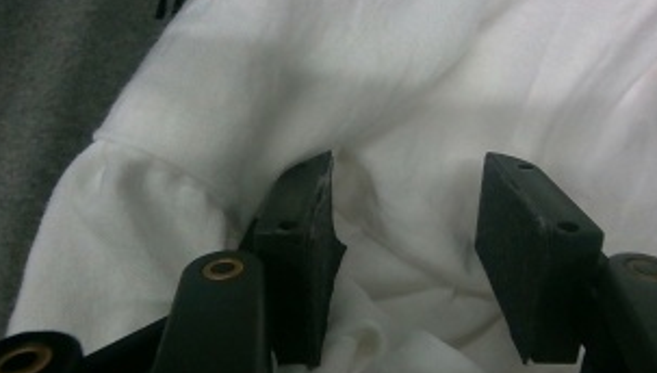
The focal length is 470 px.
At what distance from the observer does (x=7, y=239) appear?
949 millimetres

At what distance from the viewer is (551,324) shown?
0.08 m

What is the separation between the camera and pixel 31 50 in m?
1.11

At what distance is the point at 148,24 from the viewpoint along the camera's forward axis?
1047 mm

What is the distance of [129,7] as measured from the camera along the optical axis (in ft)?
3.55

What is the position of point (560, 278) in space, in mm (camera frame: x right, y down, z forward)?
(38, 15, 75)

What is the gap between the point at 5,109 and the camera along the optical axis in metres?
1.07

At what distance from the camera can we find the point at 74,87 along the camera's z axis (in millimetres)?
1040

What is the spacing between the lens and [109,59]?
1042mm

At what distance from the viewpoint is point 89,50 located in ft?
3.50

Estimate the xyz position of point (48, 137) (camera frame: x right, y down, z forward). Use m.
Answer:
(-0.573, -0.101, 1.010)

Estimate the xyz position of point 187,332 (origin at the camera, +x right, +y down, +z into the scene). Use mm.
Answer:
(-18, 19, 63)
